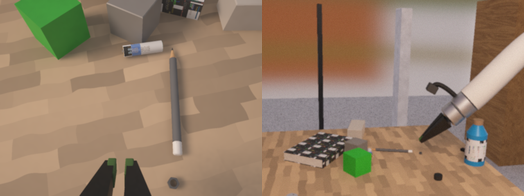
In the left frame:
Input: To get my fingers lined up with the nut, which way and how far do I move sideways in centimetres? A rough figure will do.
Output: right: 5
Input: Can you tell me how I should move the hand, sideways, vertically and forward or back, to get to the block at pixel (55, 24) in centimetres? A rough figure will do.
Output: left: 8 / up: 9 / forward: 12
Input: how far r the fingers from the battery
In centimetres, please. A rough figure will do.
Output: 15
